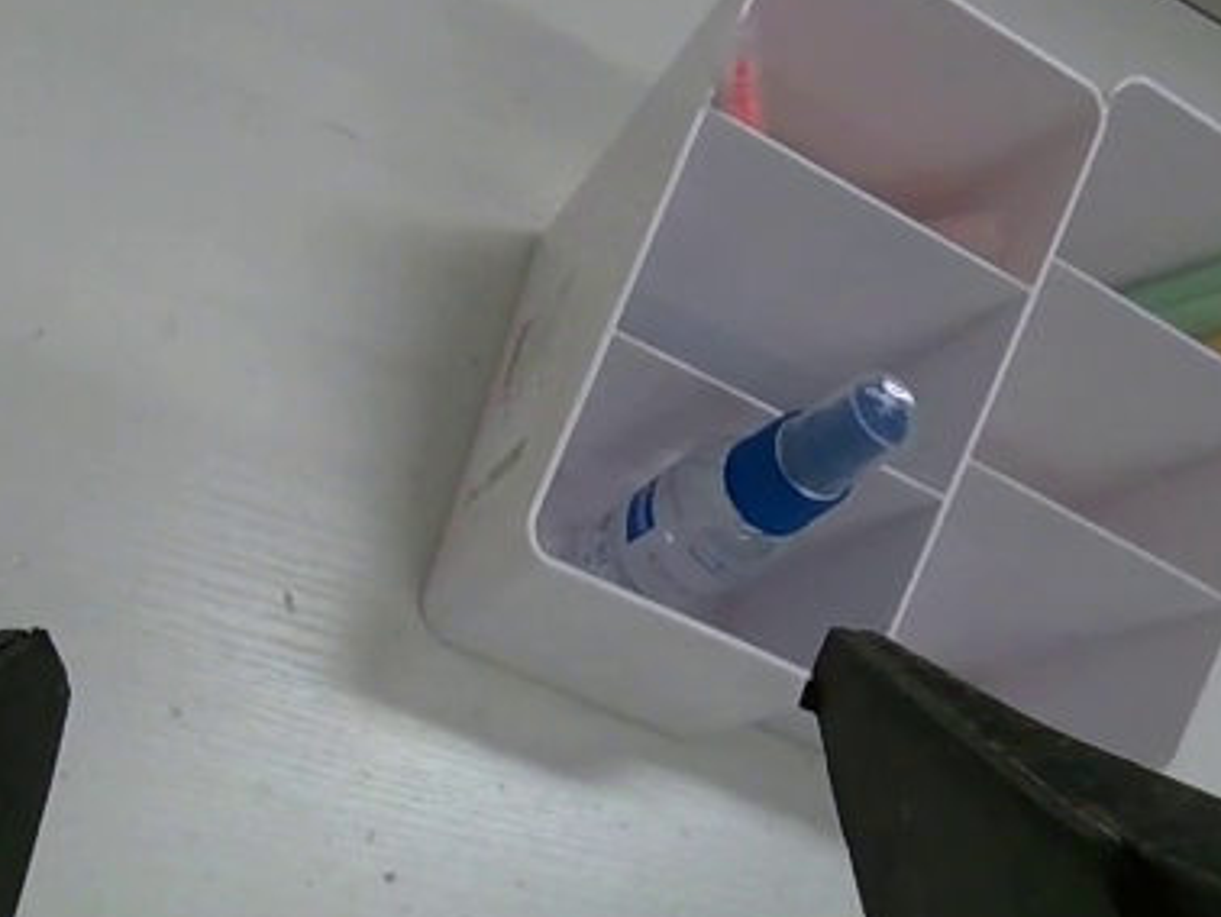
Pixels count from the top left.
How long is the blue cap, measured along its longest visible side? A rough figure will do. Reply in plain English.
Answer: around 43mm
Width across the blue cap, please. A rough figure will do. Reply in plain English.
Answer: It's about 17mm across.
